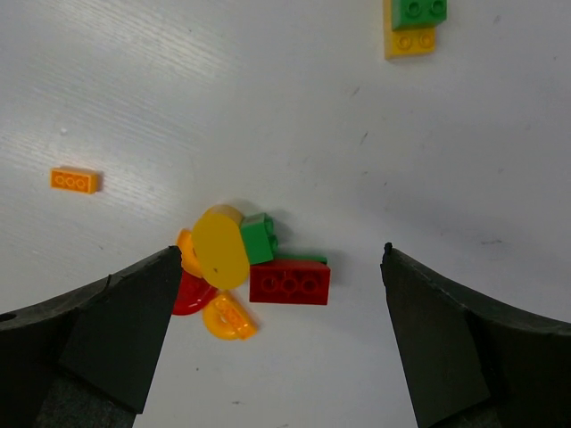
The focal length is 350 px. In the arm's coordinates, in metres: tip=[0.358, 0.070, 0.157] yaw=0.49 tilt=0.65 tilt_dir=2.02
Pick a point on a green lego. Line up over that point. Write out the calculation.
Green lego: at (411, 13)
Spot straight below the gripper: (282, 193)
Offset right in the image ≈ 0.087 m
Offset up in the image ≈ 0.127 m
Image right, in the arm's axes = (cos(yaw), sin(yaw)) = (cos(0.49), sin(0.49)) = (0.882, 0.471)
Image up, in the arm's axes = (-sin(yaw), cos(yaw)) = (-0.471, 0.882)
Move = offset right · image right + offset up · image up = 0.087 · (0.882, 0.471) + 0.127 · (-0.471, 0.882) = (0.017, 0.153) m
Goal = tip + move = (0.358, 0.070) + (0.017, 0.153) = (0.375, 0.223) m
Length of the move = √(0.017² + 0.153²) = 0.154 m
Lined up to begin with (within 0.02 m)? 0.154 ≥ 0.02, so no
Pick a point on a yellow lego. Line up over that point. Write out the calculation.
Yellow lego: at (227, 320)
Spot straight below the gripper: (282, 193)
Offset right in the image ≈ -0.049 m
Offset up in the image ≈ -0.112 m
Image right, in the arm's axes = (cos(yaw), sin(yaw)) = (cos(0.49), sin(0.49)) = (0.882, 0.471)
Image up, in the arm's axes = (-sin(yaw), cos(yaw)) = (-0.471, 0.882)
Move = offset right · image right + offset up · image up = -0.049 · (0.882, 0.471) + (-0.112) · (-0.471, 0.882) = (0.010, -0.122) m
Goal = tip + move = (0.358, 0.070) + (0.010, -0.122) = (0.368, -0.052) m
Length of the move = √(0.010² + (-0.122)²) = 0.122 m
Lined up to begin with (within 0.02 m)? 0.122 ≥ 0.02, so no
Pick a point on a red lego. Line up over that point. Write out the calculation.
Red lego: at (280, 280)
Spot straight below the gripper: (282, 193)
Offset right in the image ≈ -0.001 m
Offset up in the image ≈ -0.065 m
Image right, in the arm's axes = (cos(yaw), sin(yaw)) = (cos(0.49), sin(0.49)) = (0.882, 0.471)
Image up, in the arm's axes = (-sin(yaw), cos(yaw)) = (-0.471, 0.882)
Move = offset right · image right + offset up · image up = -0.001 · (0.882, 0.471) + (-0.065) · (-0.471, 0.882) = (0.030, -0.058) m
Goal = tip + move = (0.358, 0.070) + (0.030, -0.058) = (0.388, 0.012) m
Length of the move = √(0.030² + (-0.058)²) = 0.065 m
Lined up to begin with (within 0.02 m)? 0.065 ≥ 0.02, so no
